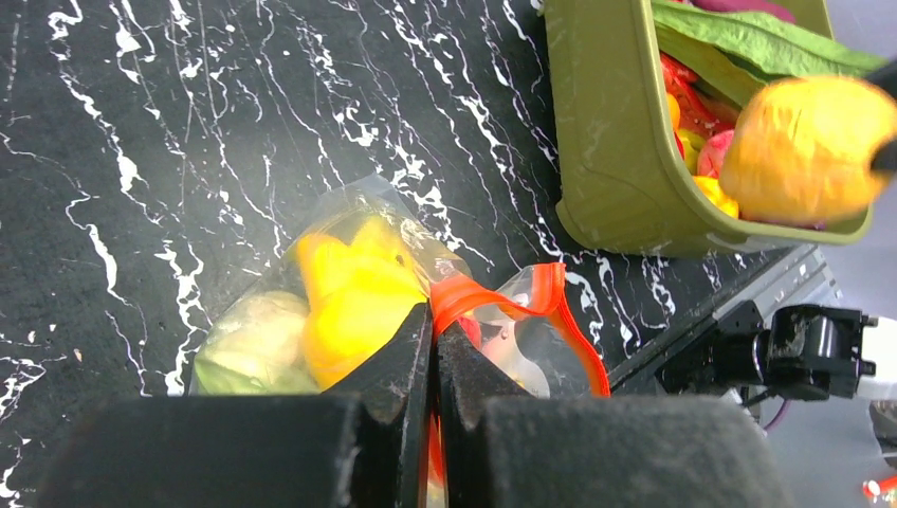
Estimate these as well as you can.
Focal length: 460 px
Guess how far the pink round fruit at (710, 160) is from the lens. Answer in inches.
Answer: Approximately 18.1 inches
